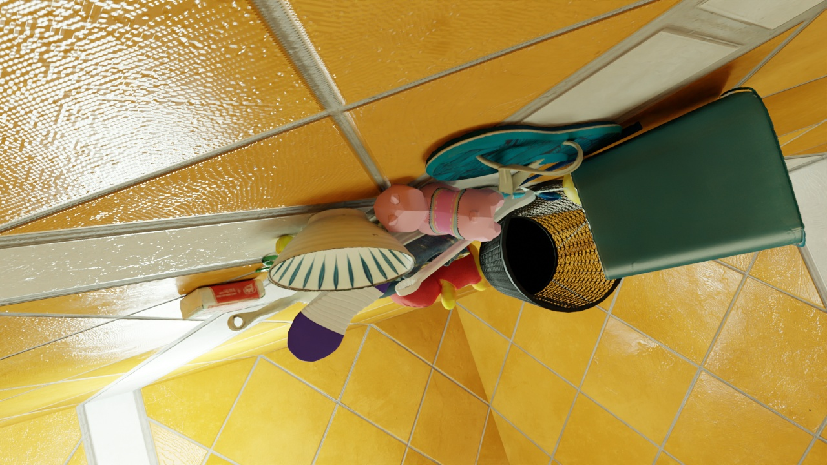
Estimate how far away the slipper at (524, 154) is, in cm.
69.2
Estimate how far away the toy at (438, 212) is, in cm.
71.8
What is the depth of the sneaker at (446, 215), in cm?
84.3
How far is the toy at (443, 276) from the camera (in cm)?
125.8
